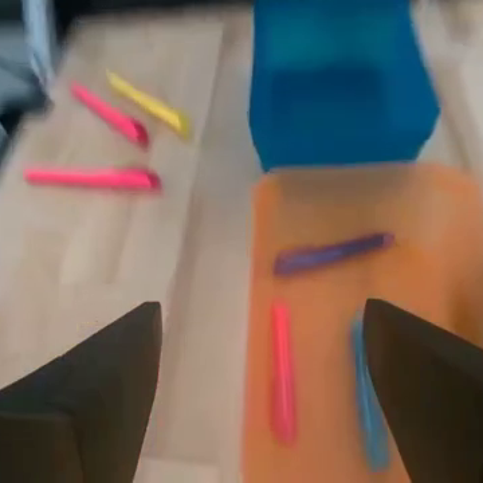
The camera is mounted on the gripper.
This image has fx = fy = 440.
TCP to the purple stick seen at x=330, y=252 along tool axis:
186 mm
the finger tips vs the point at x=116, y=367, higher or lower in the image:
Higher
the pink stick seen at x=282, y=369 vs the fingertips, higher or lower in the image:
Lower
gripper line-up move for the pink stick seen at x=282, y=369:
Right: 25 mm, down: 110 mm
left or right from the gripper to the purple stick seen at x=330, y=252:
Right
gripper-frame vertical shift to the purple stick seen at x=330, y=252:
Down: 55 mm
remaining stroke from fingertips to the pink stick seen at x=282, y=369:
128 mm
